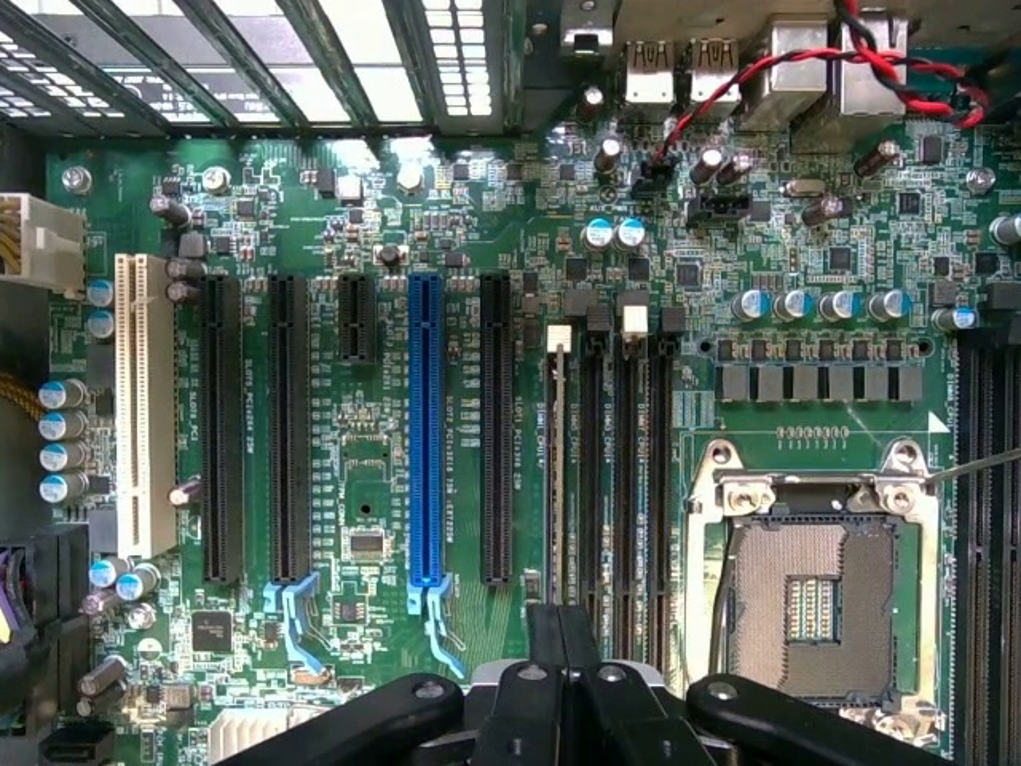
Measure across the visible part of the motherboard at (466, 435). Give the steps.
True size ~ 27.0 cm
Endpoints: (71, 441), (959, 429)
Apparent size = sqrt((959 - 71)**2 + (441 - 429)**2) = 888 px
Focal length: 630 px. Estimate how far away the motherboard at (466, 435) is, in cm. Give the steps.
Distance from the camera = focal length * true size / apparent size = 630 * 27.0 / 888 = 19.2 cm
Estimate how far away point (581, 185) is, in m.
0.189
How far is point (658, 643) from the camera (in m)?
0.189
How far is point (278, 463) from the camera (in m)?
0.181
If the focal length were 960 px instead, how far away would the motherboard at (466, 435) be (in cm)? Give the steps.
Distance from the camera = focal length * true size / apparent size = 960 * 27.0 / 888 = 29.2 cm
